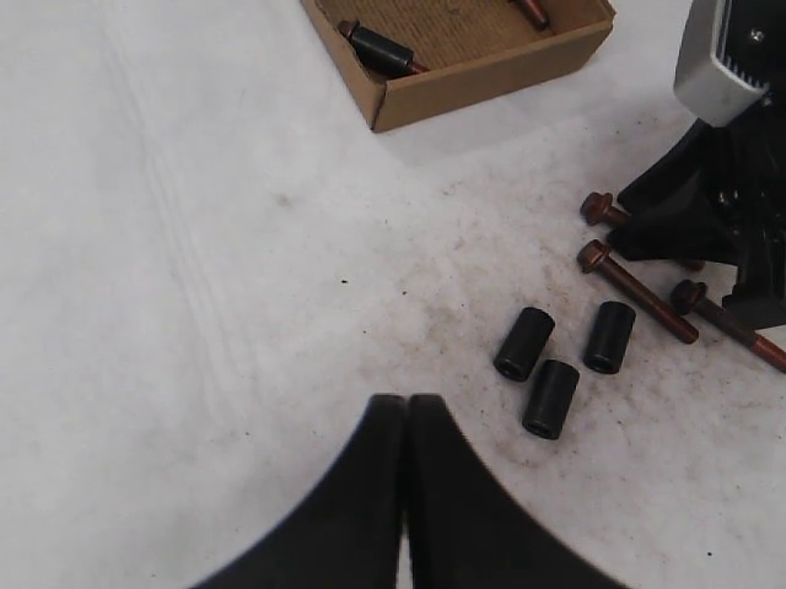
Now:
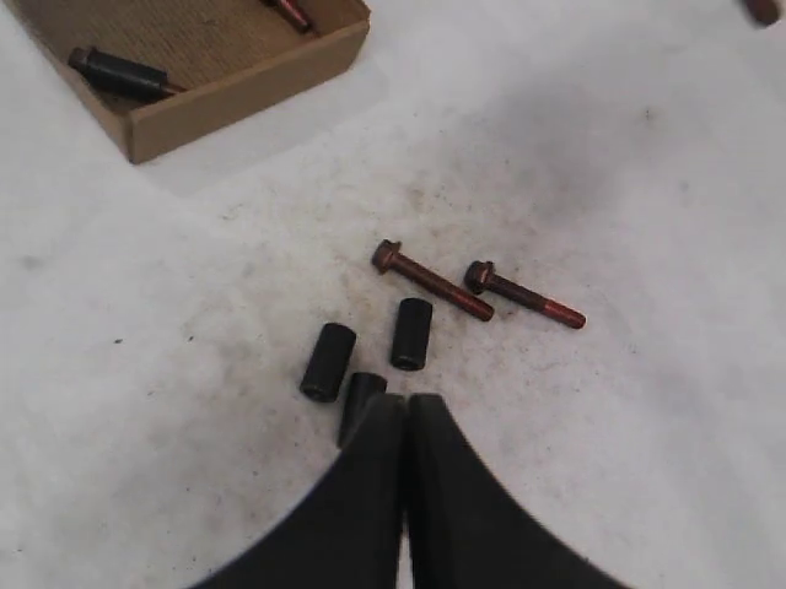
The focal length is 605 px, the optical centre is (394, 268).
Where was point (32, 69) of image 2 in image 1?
[304, 36]
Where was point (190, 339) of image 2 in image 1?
[403, 293]
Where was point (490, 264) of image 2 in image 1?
[703, 286]
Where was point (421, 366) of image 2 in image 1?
[615, 371]
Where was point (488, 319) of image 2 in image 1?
[690, 342]
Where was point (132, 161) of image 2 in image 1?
[372, 129]
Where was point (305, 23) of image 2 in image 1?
[543, 21]
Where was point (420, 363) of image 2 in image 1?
[615, 368]
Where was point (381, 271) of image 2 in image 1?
[585, 270]
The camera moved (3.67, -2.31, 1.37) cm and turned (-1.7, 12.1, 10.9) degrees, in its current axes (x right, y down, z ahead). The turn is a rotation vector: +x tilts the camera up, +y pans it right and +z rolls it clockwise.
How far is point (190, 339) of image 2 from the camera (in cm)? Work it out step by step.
In image 1: (403, 293)
Lens distortion: small
Corrected for the turn = (403, 293) rotated by (1.7, -12.1, -10.9) degrees = (277, 285)
Parallax in x = 277 - 190 = 87 px
Pixels from centre = 277 - 394 = -117 px
Depth = (focal length * move right - pixels from centre * move ahead) / parallax = (605 * 3.67 - (-117) * 1.37) / 87 = (2220.35 - (-160.29)) / 87 = 2380.64 / 87 = 27.4 cm
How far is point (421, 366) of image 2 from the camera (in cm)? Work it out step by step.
In image 1: (615, 371)
Lens distortion: small
Corrected for the turn = (615, 371) rotated by (1.7, -12.1, -10.9) degrees = (491, 318)
Parallax in x = 491 - 421 = 70 px
Pixels from centre = 491 - 394 = 97 px
Depth = (focal length * move right - pixels from centre * move ahead) / parallax = (605 * 3.67 - 97 * 1.37) / 70 = (2220.35 - 132.89) / 70 = 2087.46 / 70 = 29.8 cm
